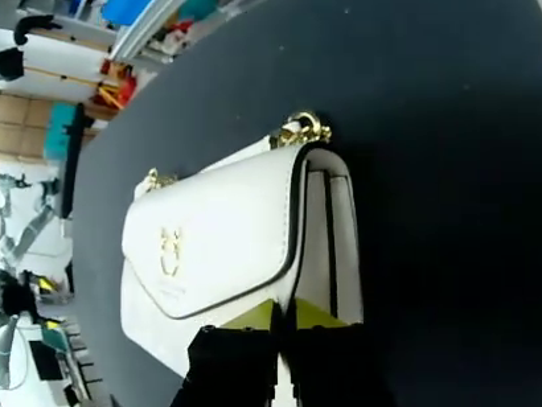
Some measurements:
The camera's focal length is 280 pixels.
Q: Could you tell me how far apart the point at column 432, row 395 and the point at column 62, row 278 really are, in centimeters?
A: Just about 352.0 centimeters.
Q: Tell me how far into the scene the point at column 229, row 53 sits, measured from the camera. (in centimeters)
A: Approximately 23.8 centimeters.
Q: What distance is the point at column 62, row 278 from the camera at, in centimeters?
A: That's 248.1 centimeters.
